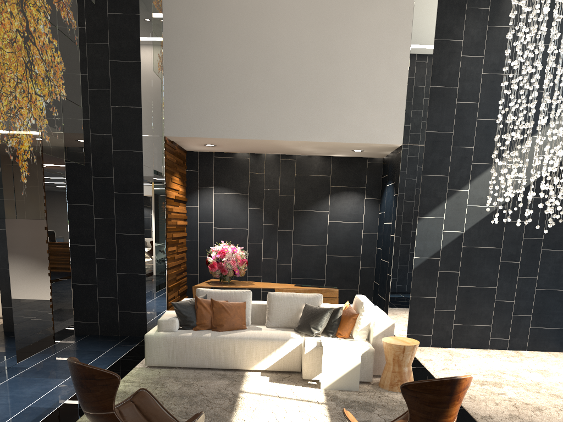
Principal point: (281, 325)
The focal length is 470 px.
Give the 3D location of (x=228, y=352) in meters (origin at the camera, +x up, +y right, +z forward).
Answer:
(-0.32, -0.61, 5.42)

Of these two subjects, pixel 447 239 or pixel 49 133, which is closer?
pixel 49 133

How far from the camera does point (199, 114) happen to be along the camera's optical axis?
633cm

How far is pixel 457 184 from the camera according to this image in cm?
647

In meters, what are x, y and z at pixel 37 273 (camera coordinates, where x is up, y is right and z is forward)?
(1.03, -4.95, 9.63)

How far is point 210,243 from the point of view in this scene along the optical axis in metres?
7.97

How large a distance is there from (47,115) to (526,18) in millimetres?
5882

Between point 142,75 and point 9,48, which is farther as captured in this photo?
point 142,75

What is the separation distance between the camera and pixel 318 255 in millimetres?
7976

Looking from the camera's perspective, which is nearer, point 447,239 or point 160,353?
point 160,353

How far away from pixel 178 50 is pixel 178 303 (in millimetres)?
3375

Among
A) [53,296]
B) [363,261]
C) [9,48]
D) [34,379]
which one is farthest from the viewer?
[363,261]

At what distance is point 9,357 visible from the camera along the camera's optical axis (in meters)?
5.33

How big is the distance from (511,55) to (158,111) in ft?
15.3

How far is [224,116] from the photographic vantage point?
6.34 meters

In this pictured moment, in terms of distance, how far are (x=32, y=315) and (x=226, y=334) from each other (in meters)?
4.56

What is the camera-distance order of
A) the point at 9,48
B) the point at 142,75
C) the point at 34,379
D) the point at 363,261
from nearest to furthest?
the point at 9,48 → the point at 34,379 → the point at 142,75 → the point at 363,261

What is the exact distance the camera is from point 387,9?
6043mm

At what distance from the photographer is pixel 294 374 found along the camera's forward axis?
215 inches

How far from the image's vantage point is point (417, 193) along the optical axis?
6.50 metres

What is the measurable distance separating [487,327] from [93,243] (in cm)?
577

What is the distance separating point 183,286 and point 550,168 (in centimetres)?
542

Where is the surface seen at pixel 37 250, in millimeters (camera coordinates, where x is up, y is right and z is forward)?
(1499, -4901, 9529)
